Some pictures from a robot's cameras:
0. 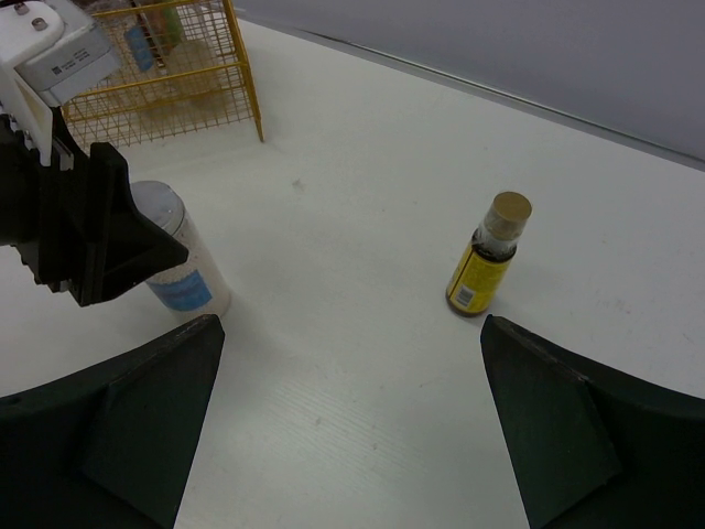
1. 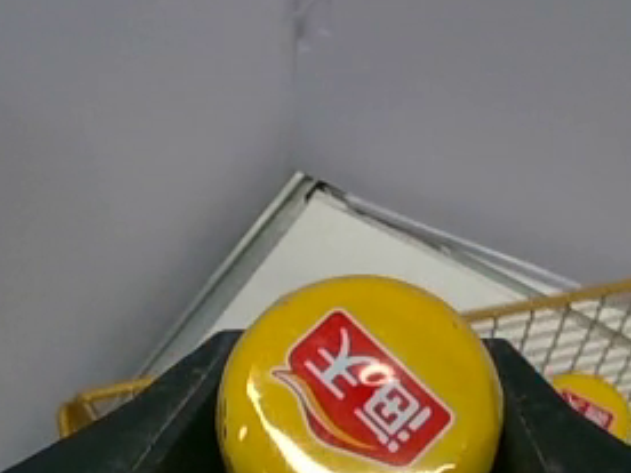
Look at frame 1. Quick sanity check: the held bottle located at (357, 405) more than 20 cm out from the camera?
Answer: No
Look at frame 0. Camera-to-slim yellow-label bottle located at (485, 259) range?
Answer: About 34.4 cm
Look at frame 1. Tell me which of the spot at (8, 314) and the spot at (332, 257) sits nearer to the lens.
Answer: The spot at (8, 314)
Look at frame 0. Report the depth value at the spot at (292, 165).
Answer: About 53.6 cm
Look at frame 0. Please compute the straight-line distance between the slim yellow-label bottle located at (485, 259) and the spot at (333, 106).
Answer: About 35.1 cm
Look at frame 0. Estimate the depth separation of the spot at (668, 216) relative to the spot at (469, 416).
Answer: About 11.0 cm
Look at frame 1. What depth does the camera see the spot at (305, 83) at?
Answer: About 59.6 cm
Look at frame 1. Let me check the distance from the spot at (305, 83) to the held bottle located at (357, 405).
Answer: About 51.0 cm
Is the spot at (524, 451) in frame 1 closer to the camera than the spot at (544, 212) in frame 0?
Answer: Yes
